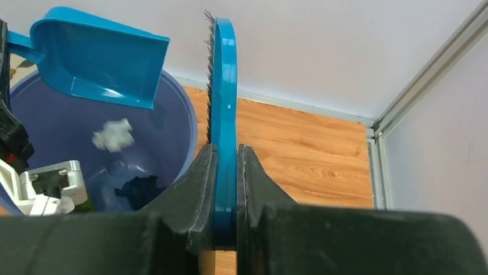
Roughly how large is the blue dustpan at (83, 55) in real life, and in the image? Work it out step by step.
Actual span: about 14.0 cm
Edges: (9, 32), (159, 79)
Span in pixels = sqrt((159 - 9)^2 + (79 - 32)^2) = 157 px
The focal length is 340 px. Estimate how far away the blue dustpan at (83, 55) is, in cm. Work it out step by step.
Distance = focal length * actual span / span in pixels = 340 * 14.0 / 157 = 30.3 cm
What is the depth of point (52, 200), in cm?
23.2
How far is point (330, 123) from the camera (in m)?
0.795
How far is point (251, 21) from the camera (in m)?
0.661
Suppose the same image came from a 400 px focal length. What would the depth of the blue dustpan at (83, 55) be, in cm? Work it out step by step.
Distance = focal length * actual span / span in pixels = 400 * 14.0 / 157 = 35.7 cm
